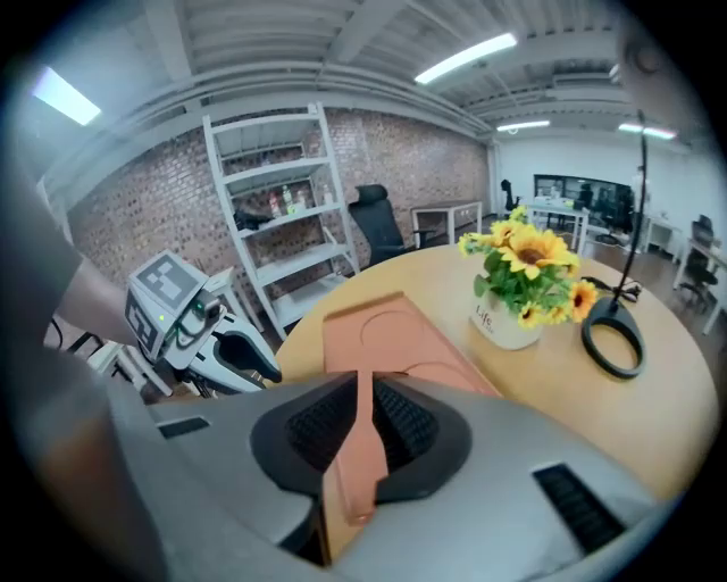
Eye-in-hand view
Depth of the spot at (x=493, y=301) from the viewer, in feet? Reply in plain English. Estimated at 0.7 feet.
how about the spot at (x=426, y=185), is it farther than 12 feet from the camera no
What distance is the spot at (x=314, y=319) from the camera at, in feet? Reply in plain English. The camera is 1.2 feet from the spot at (x=314, y=319).
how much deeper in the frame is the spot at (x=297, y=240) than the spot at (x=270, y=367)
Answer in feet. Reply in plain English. Roughly 5.1 feet.
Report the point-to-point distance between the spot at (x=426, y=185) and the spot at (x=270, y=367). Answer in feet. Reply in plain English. Roughly 9.2 feet in a straight line.
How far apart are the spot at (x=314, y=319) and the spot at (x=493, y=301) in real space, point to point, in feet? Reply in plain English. Looks like 1.1 feet.
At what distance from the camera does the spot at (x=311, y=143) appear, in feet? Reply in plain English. About 4.6 feet from the camera.
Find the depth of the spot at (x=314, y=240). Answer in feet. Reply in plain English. About 6.0 feet from the camera.
